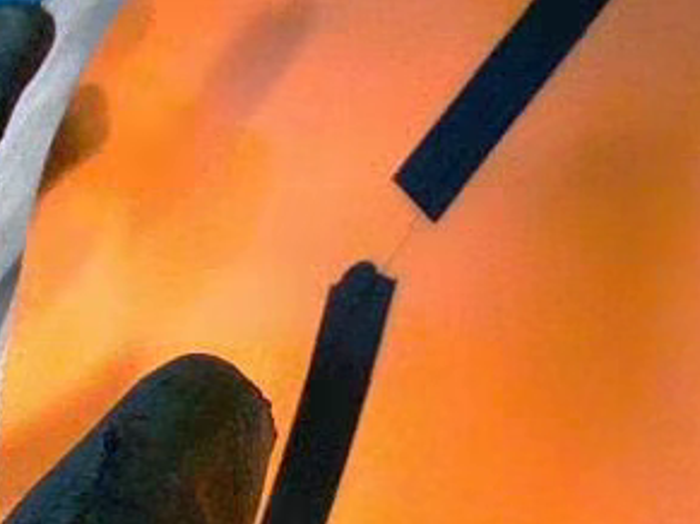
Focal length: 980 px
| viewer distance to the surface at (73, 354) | 8.8 in |
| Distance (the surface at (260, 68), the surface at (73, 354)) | 3.0 in |
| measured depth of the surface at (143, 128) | 9.8 in |
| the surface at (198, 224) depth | 8.4 in |
